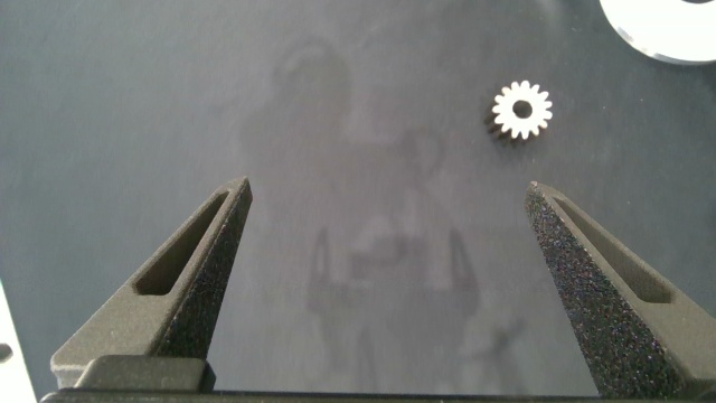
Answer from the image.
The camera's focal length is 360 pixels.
From where this photo was taken, how far away is point (145, 85)?
(1) 10.4 centimetres (2) 31.0 centimetres (3) 18.0 centimetres (4) 6.0 centimetres
(2)
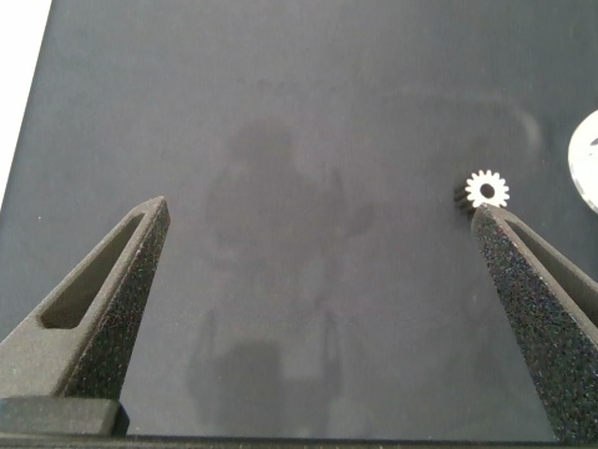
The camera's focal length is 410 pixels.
From where this photo was taken, how far away is point (333, 21)?
(1) 44.2 centimetres (2) 25.1 centimetres
(1)
